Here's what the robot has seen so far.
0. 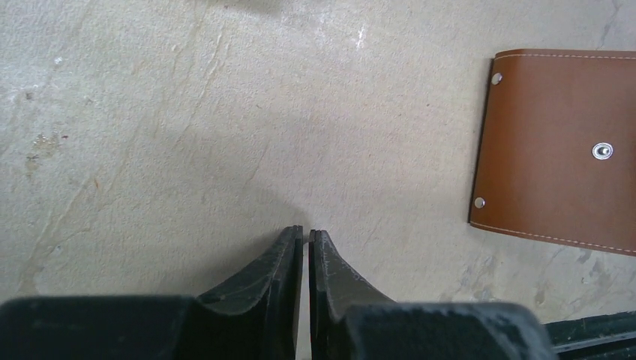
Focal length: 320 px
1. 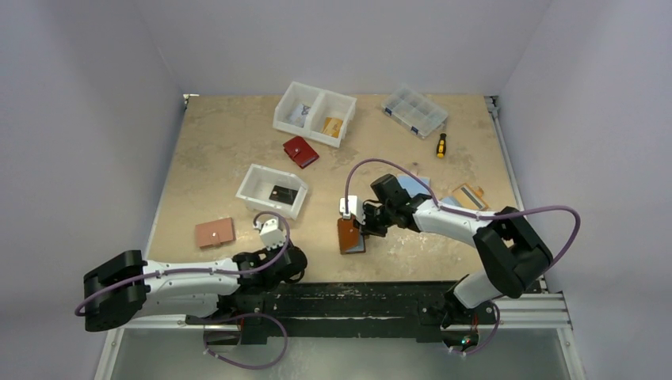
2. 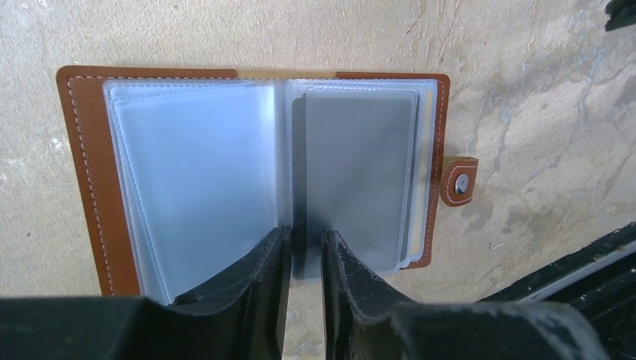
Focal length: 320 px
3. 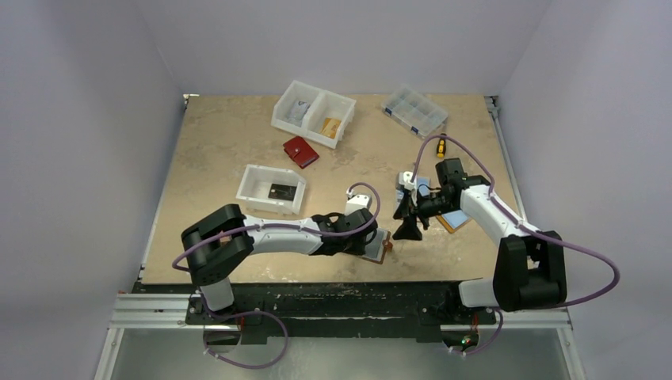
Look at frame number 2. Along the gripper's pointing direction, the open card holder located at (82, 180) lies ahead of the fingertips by five millimetres.
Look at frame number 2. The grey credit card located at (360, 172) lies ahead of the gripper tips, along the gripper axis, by twenty-three millimetres.
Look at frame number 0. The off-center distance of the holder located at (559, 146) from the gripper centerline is one hundred thirty-seven millimetres to the right.
